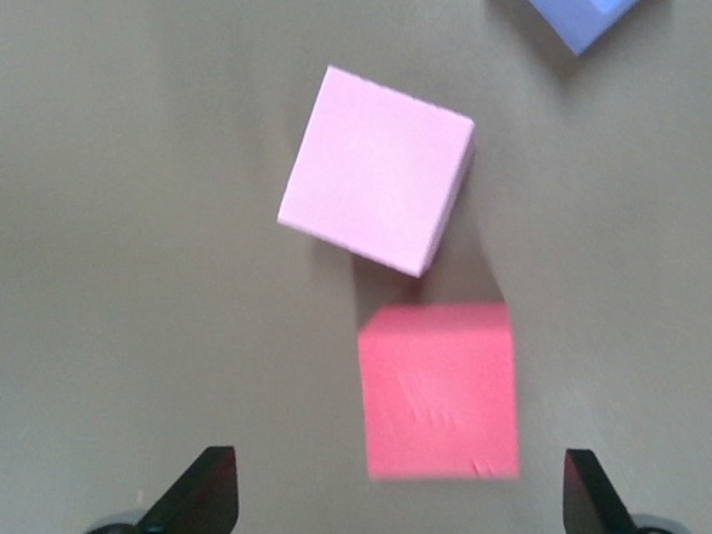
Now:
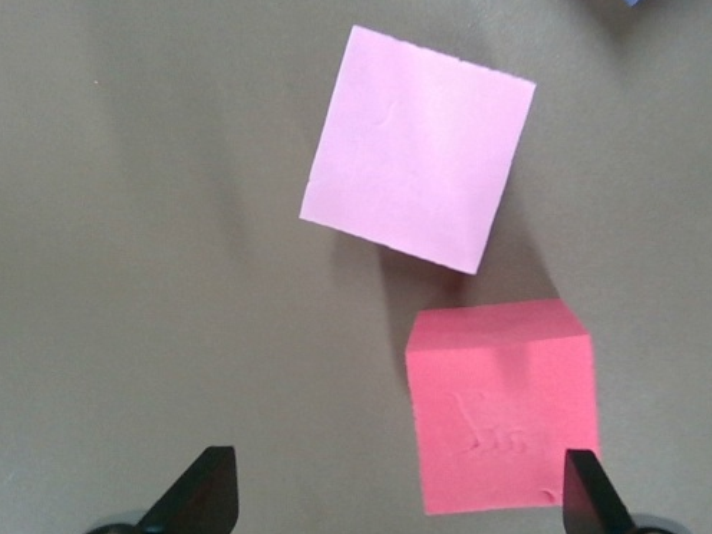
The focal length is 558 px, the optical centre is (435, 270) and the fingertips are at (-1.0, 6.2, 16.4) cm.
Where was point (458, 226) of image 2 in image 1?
[405, 233]
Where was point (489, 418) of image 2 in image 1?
[425, 398]
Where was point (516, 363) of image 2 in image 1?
[449, 352]
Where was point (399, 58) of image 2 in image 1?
[364, 94]
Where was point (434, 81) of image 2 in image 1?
[392, 114]
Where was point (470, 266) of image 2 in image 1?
[414, 267]
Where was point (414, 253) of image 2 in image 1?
[367, 254]
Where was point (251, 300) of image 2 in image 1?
[241, 290]
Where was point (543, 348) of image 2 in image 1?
[471, 339]
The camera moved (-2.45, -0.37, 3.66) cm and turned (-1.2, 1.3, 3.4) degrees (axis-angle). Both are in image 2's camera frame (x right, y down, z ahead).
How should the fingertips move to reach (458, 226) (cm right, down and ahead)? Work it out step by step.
Match in image 1: (405, 233)
Lens distortion: small
With the camera's turn undone = (405, 233) rotated by (1.2, -1.3, -3.4) degrees = (390, 223)
Shift in x = 390 - 458 = -68 px
Pixels from centre = 390 - 435 = -45 px
Depth = (focal length * move right - pixels from centre * move ahead) / shift = (558 * (-2.45) - (-45) * 3.66) / (-68) = (-1367.1 - (-164.7)) / (-68) = -1202.4 / (-68) = 17.7 cm
Right of the camera = (x - centre x) * depth / focal length = (458 - 435) * 17.7 / 558 = 0.7 cm
Down from the camera = (y - centre y) * depth / focal length = (226 - 270) * 17.7 / 558 = -1.4 cm
Offset = (right, down, depth) - fingertips = (0.7, -1.4, 17.7) - (-1.0, 6.2, 16.4) = (1.7, -7.6, 1.3) cm
Is that point where the fingertips would close? no
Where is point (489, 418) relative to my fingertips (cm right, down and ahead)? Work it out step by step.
Match in image 1: (425, 398)
Lens distortion: small
With the camera's turn undone = (425, 398) rotated by (1.2, -1.3, -3.4) degrees = (420, 387)
Shift in x = 420 - 489 = -69 px
Pixels from centre = 420 - 435 = -15 px
Depth = (focal length * move right - pixels from centre * move ahead) / shift = (558 * (-2.45) - (-15) * 3.66) / (-69) = (-1367.1 - (-54.9)) / (-69) = -1312.2 / (-69) = 19.0 cm
Right of the camera = (x - centre x) * depth / focal length = (489 - 435) * 19.0 / 558 = 1.8 cm
Down from the camera = (y - centre y) * depth / focal length = (418 - 270) * 19.0 / 558 = 5.0 cm
Offset = (right, down, depth) - fingertips = (1.8, 5.0, 19.0) - (-1.0, 6.2, 16.4) = (2.8, -1.2, 2.6) cm
Is that point where the fingertips would close? no
